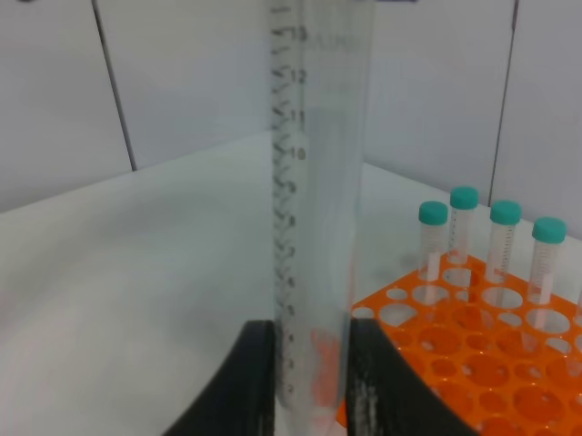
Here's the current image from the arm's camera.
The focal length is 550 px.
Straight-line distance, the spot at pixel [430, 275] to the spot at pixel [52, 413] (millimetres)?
Roughly 294 mm.
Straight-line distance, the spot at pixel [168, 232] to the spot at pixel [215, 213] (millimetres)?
Roughly 61 mm.
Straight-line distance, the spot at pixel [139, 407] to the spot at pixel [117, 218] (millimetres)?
Roughly 296 mm.
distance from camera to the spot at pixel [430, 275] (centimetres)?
Approximately 43 cm.
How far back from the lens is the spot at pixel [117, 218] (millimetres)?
642 mm or so.
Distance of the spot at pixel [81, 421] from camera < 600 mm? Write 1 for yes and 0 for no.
1
